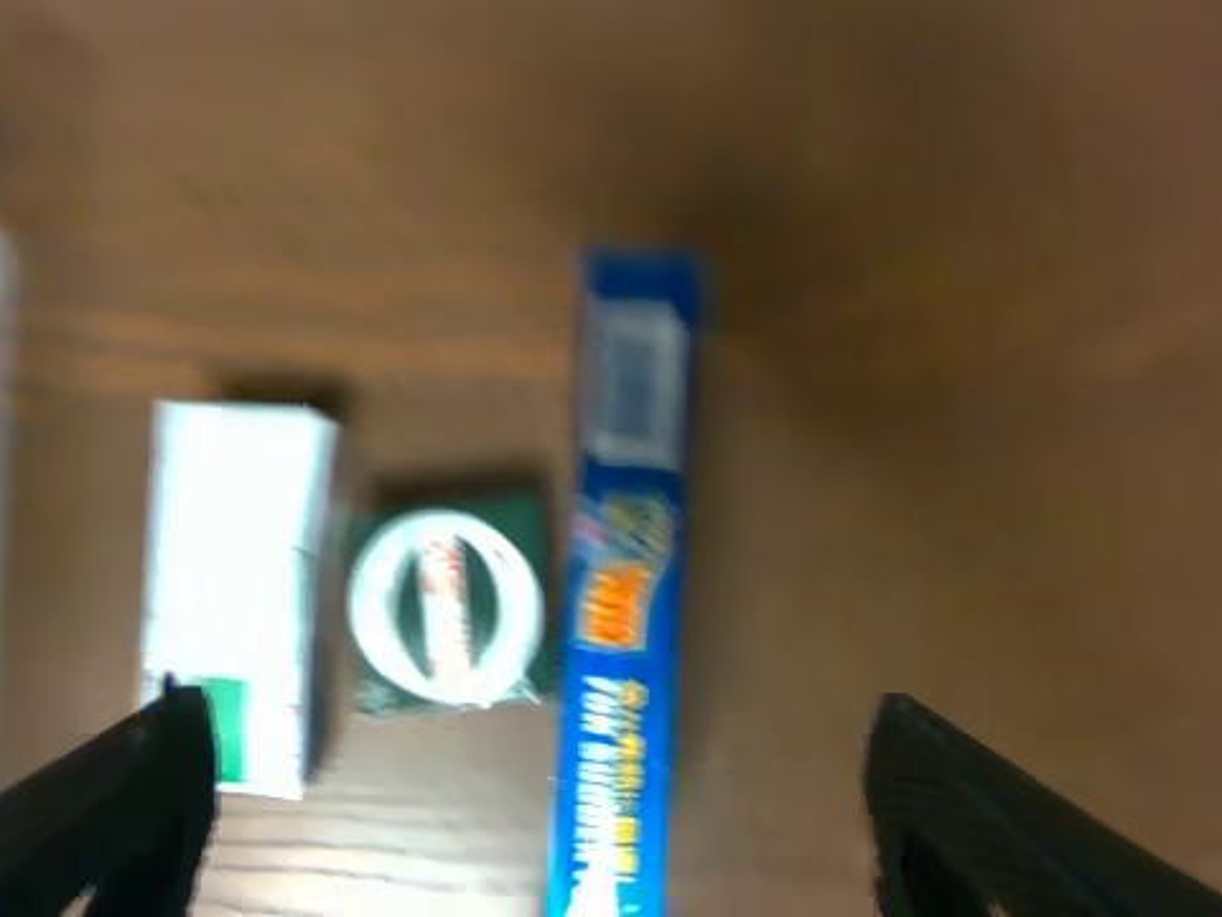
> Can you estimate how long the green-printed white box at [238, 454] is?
~118 mm
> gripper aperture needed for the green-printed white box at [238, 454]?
~52 mm
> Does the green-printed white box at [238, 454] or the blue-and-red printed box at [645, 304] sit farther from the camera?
the green-printed white box
